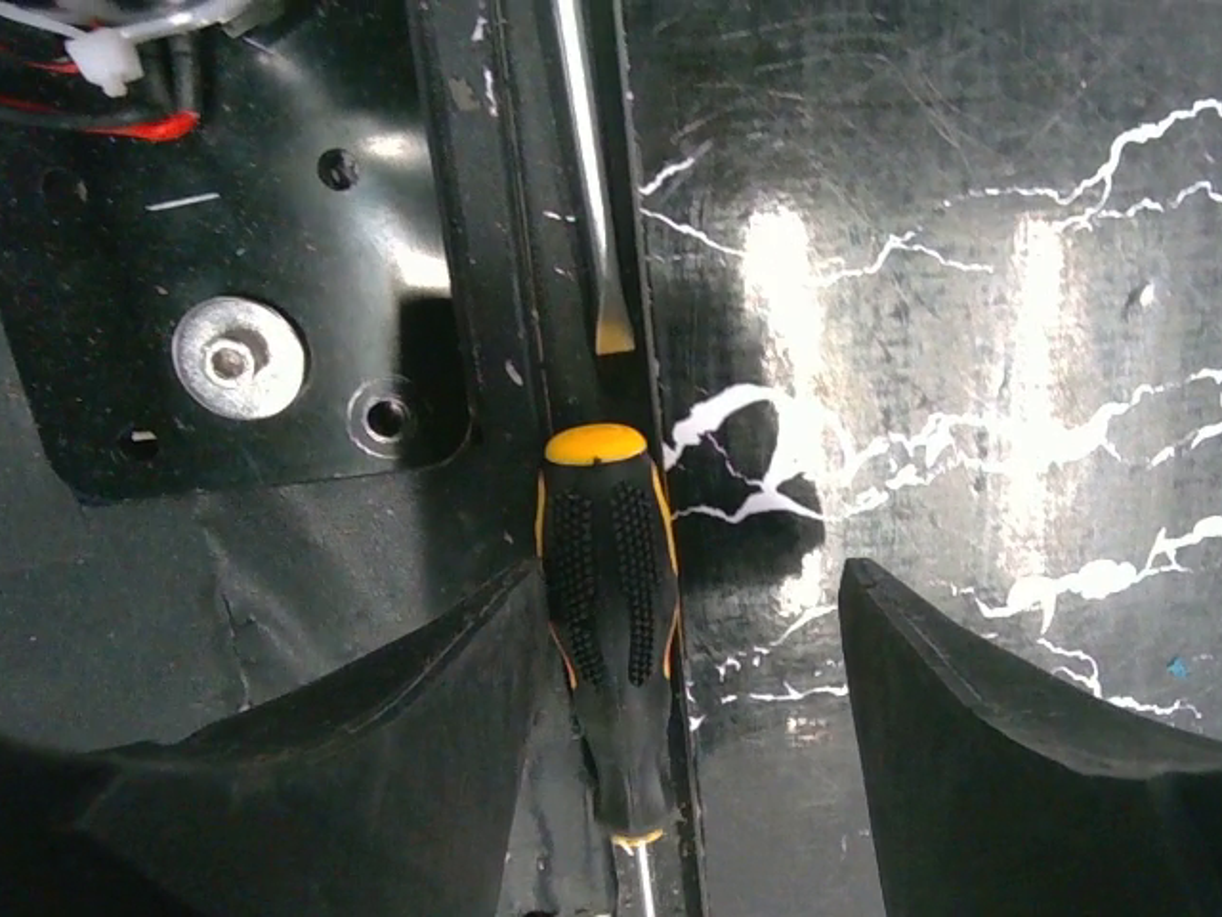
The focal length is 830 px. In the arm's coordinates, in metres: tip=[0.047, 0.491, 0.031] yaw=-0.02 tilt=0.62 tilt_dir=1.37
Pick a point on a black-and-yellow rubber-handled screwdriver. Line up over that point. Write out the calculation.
Black-and-yellow rubber-handled screwdriver: at (608, 583)
Where the gripper would land: (684, 550)
Gap right in the image ≈ -0.016 m
Gap up in the image ≈ 0.001 m
Image right, in the arm's axes = (cos(yaw), sin(yaw)) = (cos(-0.02), sin(-0.02)) = (1.000, -0.020)
Image up, in the arm's axes = (-sin(yaw), cos(yaw)) = (0.020, 1.000)
Move = gap right × image right + gap up × image up = -0.016 × (1.000, -0.020) + 0.001 × (0.020, 1.000) = (-0.016, 0.001) m
Goal = tip + move = (0.047, 0.491) + (-0.016, 0.001) = (0.031, 0.492) m
Distance to move = √((-0.016)² + 0.001²) = 0.016 m
Lined up already (within 0.02 m)? 0.016 < 0.02, so yes
